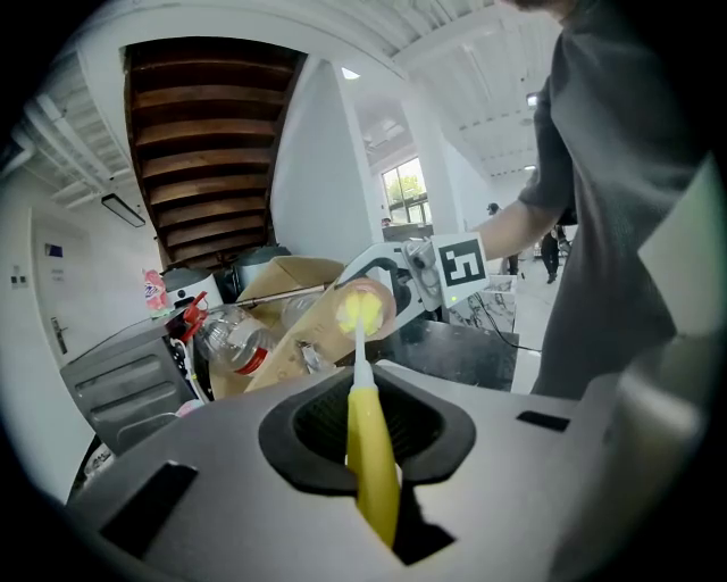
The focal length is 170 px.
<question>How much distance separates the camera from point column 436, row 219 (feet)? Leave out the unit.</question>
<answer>4.7</answer>
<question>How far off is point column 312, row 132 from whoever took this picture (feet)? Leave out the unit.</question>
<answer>3.4</answer>
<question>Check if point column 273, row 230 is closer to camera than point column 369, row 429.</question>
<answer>no</answer>
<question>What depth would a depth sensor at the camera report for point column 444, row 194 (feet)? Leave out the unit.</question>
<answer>4.3</answer>
